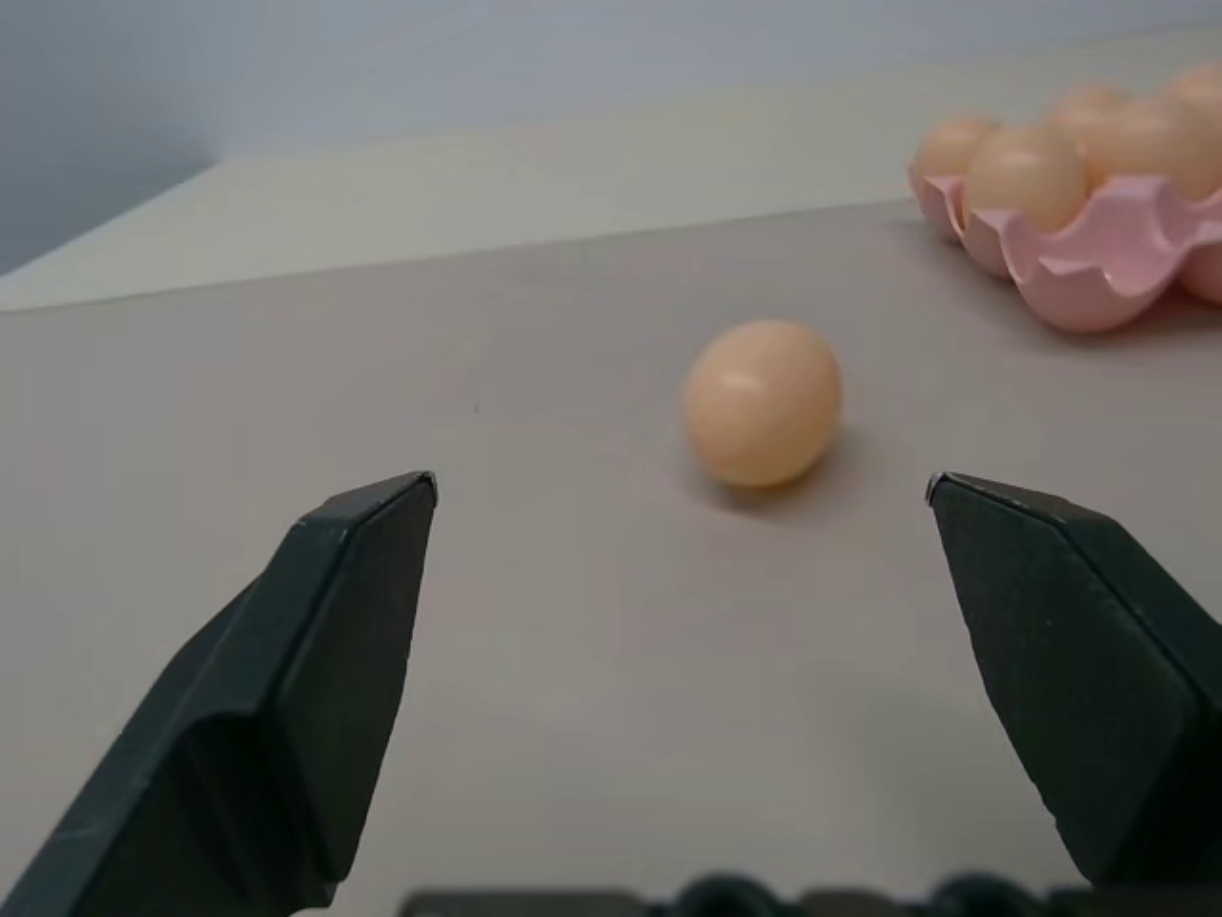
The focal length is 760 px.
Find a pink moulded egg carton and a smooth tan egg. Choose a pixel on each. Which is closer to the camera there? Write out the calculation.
Pink moulded egg carton: at (1093, 276), depth ~ 21.5 cm
Smooth tan egg: at (760, 396), depth ~ 18.0 cm
Comparison: 18.0 < 21.5
Closer to the camera: smooth tan egg
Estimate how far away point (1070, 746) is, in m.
0.074
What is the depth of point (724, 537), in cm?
17.7
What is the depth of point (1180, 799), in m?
0.061
